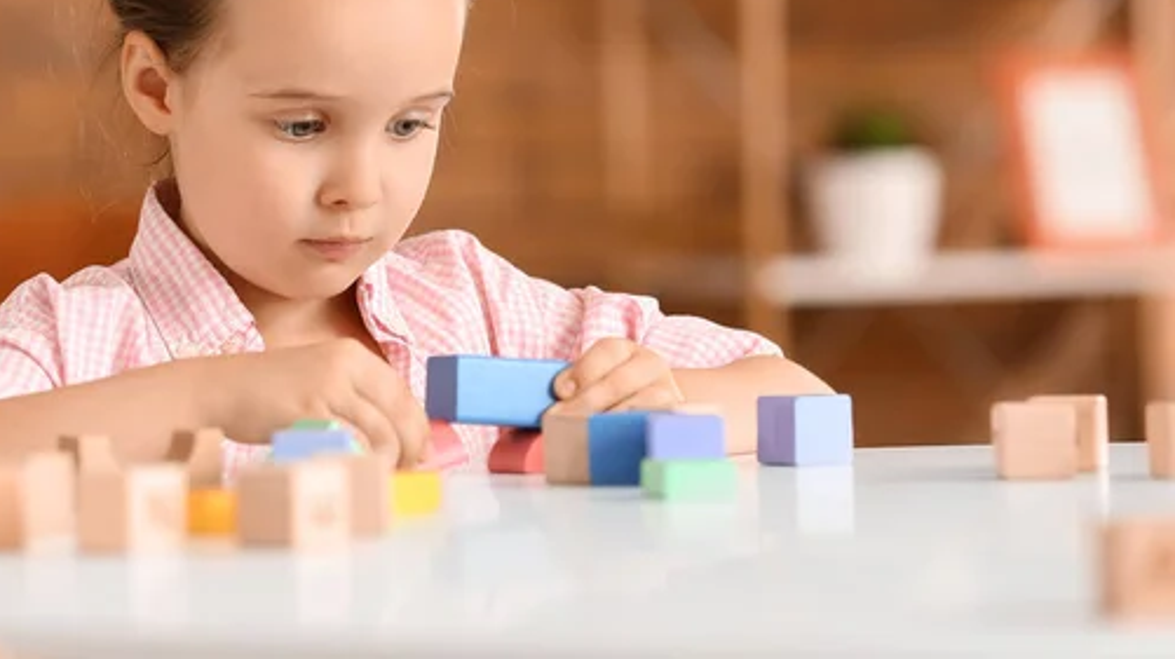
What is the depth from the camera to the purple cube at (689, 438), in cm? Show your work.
Edges: (645, 435), (725, 435)
Real size across the line of sight ≈ 3.5 cm
Apparent size = 725 - 645 = 80 px
Focal length ≈ 4790 px
Depth = focal length × real size / apparent size = 4790 × 3.5 / 80 = 209.6 cm
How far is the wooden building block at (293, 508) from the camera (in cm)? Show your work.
Edges: (236, 503), (350, 503)
Real size across the line of sight ≈ 3.8 cm
Apparent size = 350 - 236 = 114 px
Depth = focal length × real size / apparent size = 4790 × 3.8 / 114 = 159.7 cm
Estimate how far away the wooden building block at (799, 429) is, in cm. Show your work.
Edges: (757, 429), (852, 429)
Real size across the line of sight ≈ 4.7 cm
Apparent size = 852 - 757 = 95 px
Depth = focal length × real size / apparent size = 4790 × 4.7 / 95 = 237.0 cm
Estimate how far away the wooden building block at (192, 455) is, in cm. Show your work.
Edges: (164, 458), (224, 458)
Real size across the line of sight ≈ 2.5 cm
Apparent size = 224 - 164 = 60 px
Depth = focal length × real size / apparent size = 4790 × 2.5 / 60 = 199.6 cm
